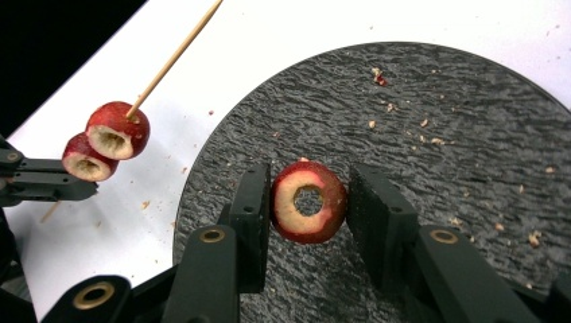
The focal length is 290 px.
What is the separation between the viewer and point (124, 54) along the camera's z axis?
36.0 cm

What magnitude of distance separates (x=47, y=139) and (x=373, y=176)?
39.9 cm

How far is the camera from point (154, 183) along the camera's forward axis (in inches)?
9.38

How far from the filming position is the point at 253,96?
0.206 metres

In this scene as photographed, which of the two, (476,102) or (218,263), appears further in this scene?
(476,102)

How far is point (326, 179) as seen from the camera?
0.319 ft

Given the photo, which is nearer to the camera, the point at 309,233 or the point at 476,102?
the point at 309,233

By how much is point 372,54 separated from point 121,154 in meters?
0.159

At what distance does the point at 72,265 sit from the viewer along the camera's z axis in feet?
0.766

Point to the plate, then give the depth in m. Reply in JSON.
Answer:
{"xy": [437, 101], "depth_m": 0.160}

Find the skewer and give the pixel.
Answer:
[178, 54]

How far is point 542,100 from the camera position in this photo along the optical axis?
133 millimetres

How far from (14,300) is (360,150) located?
0.990 ft

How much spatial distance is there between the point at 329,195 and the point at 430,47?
0.410ft

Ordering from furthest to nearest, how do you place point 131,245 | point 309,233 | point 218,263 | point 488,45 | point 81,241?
point 81,241 > point 131,245 > point 488,45 > point 309,233 > point 218,263

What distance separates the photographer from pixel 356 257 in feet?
0.482

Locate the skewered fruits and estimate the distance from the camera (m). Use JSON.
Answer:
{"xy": [116, 131], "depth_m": 0.148}

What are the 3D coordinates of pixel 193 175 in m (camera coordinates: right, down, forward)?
(-0.061, 0.010, 0.195)

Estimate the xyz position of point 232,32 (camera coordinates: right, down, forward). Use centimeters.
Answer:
(-5.2, -12.7, 28.9)

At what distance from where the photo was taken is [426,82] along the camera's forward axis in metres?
0.165
